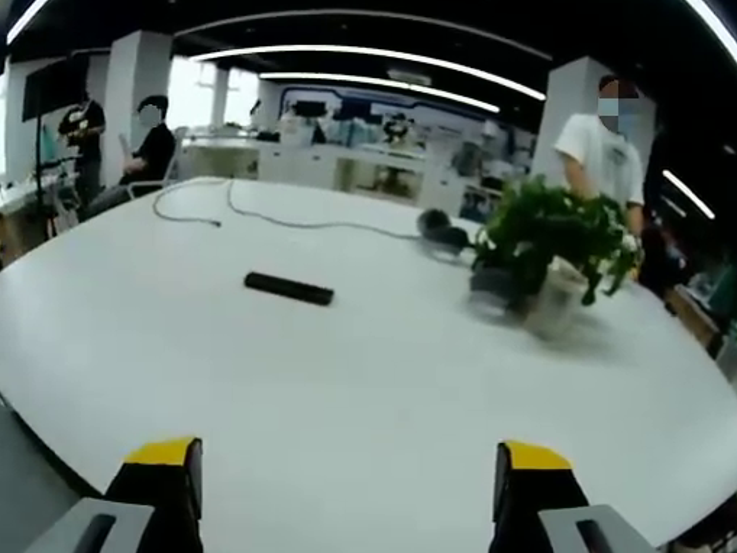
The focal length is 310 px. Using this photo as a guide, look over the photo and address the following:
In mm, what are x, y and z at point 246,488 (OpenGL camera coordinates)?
(-99, -177, -196)

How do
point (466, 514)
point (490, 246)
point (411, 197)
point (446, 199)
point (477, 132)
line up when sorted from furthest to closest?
point (477, 132) > point (411, 197) > point (446, 199) > point (490, 246) > point (466, 514)

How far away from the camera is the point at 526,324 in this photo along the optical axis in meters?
0.522

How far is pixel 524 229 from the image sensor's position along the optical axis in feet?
1.742

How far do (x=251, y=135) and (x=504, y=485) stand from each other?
3.786 meters

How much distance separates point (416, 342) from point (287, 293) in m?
0.211

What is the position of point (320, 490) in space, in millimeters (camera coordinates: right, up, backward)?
(-38, -181, -212)

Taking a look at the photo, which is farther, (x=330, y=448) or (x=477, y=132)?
(x=477, y=132)

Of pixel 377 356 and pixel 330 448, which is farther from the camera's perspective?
pixel 377 356

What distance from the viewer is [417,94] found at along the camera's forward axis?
4.028m

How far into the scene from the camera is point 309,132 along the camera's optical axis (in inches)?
111.64

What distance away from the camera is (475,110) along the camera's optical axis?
152.97 inches

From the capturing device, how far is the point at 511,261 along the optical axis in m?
0.550

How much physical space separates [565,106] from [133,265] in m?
3.496

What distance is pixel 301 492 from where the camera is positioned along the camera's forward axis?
0.206 m

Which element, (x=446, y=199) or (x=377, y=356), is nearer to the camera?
(x=377, y=356)

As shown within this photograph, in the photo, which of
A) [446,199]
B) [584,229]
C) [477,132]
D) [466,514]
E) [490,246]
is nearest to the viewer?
[466,514]

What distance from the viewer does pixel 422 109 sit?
395.4cm

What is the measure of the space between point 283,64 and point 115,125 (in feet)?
8.927

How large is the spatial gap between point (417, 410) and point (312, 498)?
15.5cm

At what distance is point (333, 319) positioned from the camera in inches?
17.30

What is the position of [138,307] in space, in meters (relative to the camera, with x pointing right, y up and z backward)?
(-0.345, -0.042, -0.365)

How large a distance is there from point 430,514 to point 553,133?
3.456 metres
